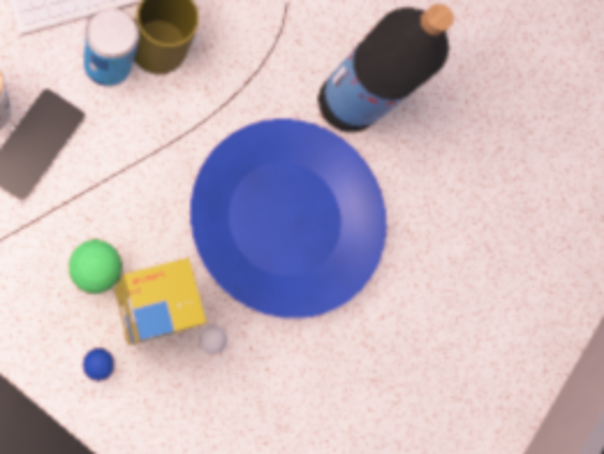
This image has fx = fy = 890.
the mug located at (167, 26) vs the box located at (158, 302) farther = The mug.
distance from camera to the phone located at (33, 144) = 110.6 cm.
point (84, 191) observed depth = 112.0 cm.
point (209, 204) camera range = 114.9 cm.
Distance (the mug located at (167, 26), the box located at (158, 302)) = 42.9 cm.
